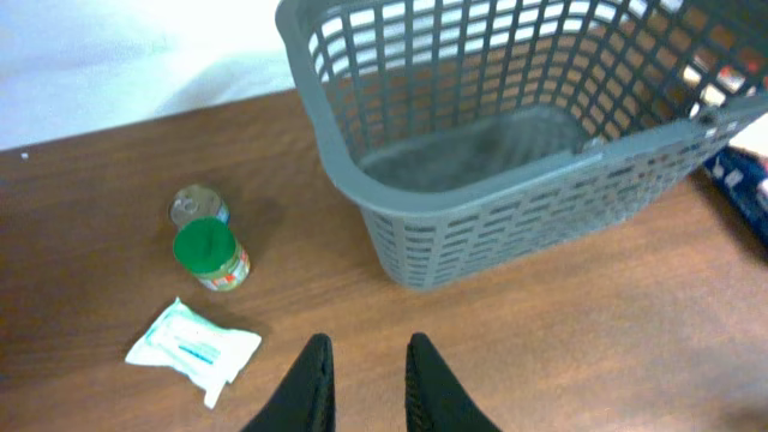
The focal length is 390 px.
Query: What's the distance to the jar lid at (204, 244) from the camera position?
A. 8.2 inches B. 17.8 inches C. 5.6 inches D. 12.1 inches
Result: B
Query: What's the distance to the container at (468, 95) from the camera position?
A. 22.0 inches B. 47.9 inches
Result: A
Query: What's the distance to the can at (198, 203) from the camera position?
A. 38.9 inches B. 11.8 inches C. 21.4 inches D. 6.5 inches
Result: C
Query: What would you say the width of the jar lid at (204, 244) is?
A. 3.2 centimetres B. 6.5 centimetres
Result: B
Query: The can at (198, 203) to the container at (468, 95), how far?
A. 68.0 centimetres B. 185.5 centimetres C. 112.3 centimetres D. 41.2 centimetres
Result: D
